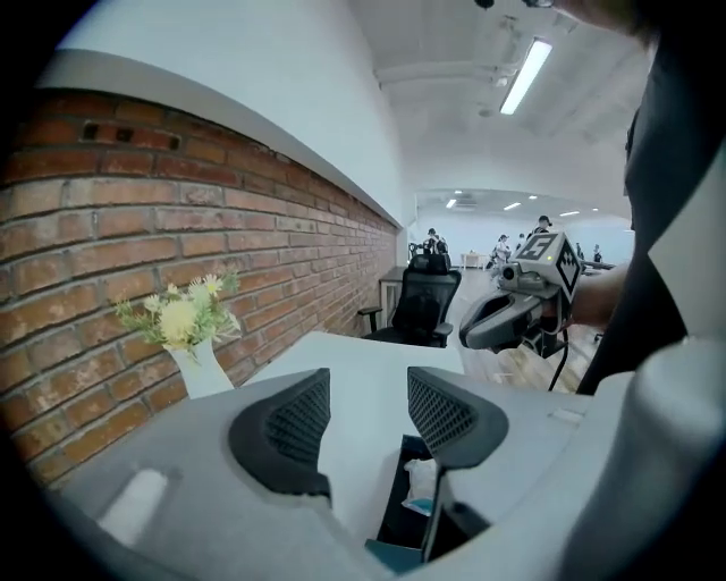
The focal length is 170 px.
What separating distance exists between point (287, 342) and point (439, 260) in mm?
1219

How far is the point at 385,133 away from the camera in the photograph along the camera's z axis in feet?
4.279

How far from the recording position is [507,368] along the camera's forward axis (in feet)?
4.311

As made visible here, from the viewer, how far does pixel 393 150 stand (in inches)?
65.24

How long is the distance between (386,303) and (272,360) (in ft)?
5.000

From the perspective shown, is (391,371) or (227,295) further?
(391,371)

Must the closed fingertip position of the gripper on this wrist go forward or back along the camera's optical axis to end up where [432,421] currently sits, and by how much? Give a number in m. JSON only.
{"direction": "back", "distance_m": 0.043}

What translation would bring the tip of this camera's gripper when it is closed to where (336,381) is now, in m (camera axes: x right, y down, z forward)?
(-0.090, 0.215, 0.339)

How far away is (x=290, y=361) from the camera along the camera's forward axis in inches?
20.79

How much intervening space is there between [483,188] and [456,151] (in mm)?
775

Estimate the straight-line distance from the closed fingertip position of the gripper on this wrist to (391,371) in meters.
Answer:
0.432

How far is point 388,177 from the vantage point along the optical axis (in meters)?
1.465

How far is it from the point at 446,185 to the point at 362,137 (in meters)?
2.318

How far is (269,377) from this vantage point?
0.445 metres

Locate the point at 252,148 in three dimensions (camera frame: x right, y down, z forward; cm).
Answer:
(-33.5, -41.7, 37.0)

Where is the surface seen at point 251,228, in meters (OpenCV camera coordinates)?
(-0.330, -0.172, 0.430)

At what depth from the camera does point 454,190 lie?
8.216ft

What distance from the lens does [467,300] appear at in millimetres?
3194

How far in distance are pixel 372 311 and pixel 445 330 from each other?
0.550 m

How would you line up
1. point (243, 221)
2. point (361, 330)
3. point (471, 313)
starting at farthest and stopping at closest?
point (361, 330) → point (243, 221) → point (471, 313)

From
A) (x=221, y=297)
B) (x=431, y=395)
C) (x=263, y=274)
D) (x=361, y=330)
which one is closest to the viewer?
(x=431, y=395)

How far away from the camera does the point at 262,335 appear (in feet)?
1.600

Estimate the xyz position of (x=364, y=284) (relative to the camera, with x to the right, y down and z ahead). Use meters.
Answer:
(-0.003, -0.030, 1.431)

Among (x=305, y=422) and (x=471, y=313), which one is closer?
(x=305, y=422)

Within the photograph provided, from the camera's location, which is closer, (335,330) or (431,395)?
(431,395)

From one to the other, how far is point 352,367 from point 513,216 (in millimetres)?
5731

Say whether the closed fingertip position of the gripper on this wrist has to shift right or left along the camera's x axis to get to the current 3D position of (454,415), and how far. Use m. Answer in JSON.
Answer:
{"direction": "right", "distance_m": 0.028}
